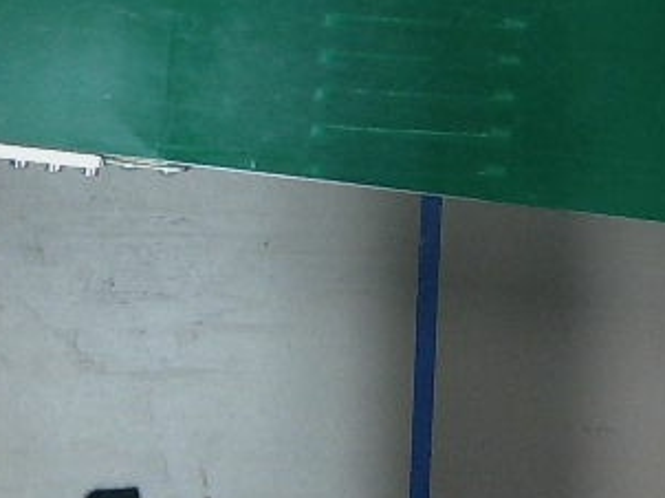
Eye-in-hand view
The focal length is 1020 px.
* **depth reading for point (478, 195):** 17 in
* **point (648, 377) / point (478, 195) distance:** 6 in
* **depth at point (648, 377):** 20 in
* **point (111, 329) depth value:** 20 in
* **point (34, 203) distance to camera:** 19 in
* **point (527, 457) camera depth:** 20 in
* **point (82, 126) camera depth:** 16 in
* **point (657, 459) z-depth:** 20 in
